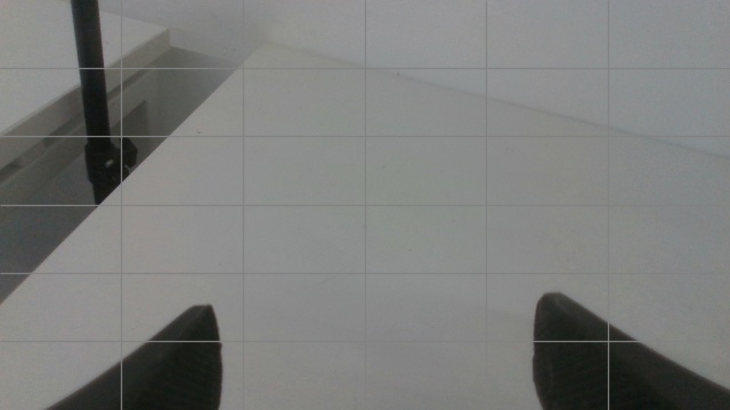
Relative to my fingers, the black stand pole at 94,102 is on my left.
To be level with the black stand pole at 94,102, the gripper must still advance 0.279 metres.
